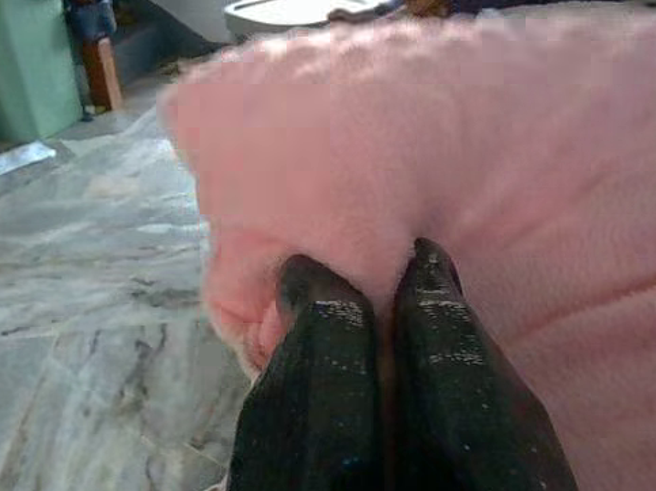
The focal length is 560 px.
<question>Could you check if the spot at pixel <94, 345> is closer to the camera than 60 cm?</question>
<answer>No</answer>
<question>Relative to the spot at pixel <443, 235>, how far back does the spot at pixel <143, 322> sit, in centimetres? Reply in plain English.</question>
<answer>The extra depth of the spot at pixel <143, 322> over the spot at pixel <443, 235> is 120.9 cm.</answer>
<question>How far from the camera would you say the spot at pixel <313, 38> is, in centimetres? Reply in plain English.</question>
<answer>The spot at pixel <313, 38> sits 14.5 cm from the camera.</answer>
<question>Could you check if the spot at pixel <611, 118> is closer to the camera than 8.1 cm?</question>
<answer>No</answer>
<question>How far is the spot at pixel <443, 235> to the spot at pixel <611, 118>, in centimetres? Reply in plain English.</question>
<answer>Going straight from the spot at pixel <443, 235> to the spot at pixel <611, 118> covers 6.0 cm.</answer>
<question>Distance from camera to the spot at pixel <552, 65>: does it exceed 7 cm?</question>
<answer>Yes</answer>
<question>What's the distance from my viewpoint to the spot at pixel <257, 111>, in centimetres? Reply in plain English.</question>
<answer>The camera is separated from the spot at pixel <257, 111> by 12.5 cm.</answer>
